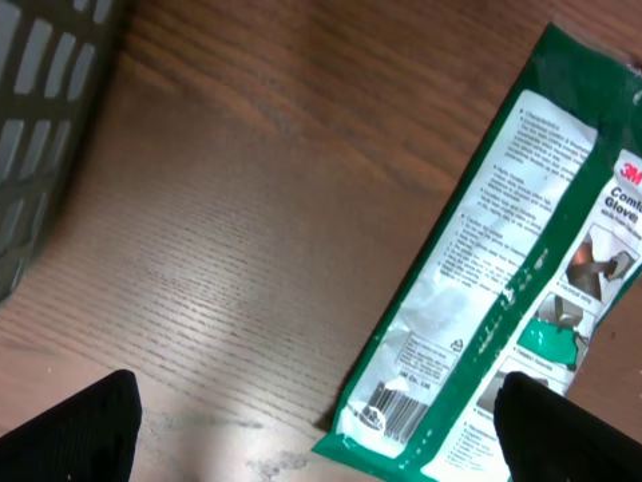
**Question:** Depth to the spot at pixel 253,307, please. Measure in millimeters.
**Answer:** 276 mm

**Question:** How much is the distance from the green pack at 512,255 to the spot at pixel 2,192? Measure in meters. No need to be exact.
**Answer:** 0.26 m

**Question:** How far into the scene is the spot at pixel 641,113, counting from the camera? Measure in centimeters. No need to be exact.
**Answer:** 26 cm

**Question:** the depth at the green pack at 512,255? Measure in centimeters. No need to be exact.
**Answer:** 26 cm

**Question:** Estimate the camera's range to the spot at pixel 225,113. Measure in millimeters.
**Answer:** 251 mm

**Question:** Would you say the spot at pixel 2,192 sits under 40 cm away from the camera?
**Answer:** yes

